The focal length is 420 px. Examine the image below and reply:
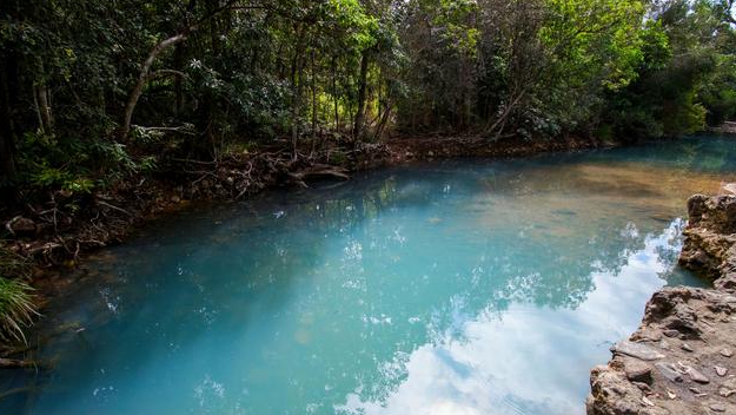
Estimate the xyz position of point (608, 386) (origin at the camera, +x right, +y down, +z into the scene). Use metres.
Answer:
(1.64, 1.22, 2.88)

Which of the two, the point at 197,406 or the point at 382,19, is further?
the point at 382,19

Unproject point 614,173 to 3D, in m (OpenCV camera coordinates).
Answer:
(7.80, -1.06, 13.34)

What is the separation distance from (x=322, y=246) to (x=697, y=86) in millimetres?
23868

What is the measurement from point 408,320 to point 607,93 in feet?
63.0

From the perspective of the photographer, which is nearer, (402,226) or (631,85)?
(402,226)

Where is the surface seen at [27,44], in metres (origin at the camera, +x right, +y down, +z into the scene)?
(-3.33, -1.60, 4.13)

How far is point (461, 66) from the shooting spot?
14684 mm

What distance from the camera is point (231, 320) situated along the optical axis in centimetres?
495

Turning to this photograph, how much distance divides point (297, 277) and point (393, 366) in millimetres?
2369

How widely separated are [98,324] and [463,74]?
13495 millimetres

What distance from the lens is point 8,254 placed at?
5053 millimetres

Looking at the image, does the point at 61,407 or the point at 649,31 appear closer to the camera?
the point at 61,407

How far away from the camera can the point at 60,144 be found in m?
5.57

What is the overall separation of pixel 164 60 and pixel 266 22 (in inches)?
88.0

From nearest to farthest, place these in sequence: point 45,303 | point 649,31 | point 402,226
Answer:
point 45,303, point 402,226, point 649,31

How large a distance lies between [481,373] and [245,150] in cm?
852

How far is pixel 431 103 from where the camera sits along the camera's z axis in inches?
622

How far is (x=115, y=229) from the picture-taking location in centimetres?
694

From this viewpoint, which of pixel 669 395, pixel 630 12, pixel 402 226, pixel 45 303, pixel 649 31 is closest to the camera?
pixel 669 395

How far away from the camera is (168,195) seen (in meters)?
9.05

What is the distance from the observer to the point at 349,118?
13712mm

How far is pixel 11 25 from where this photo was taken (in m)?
3.89
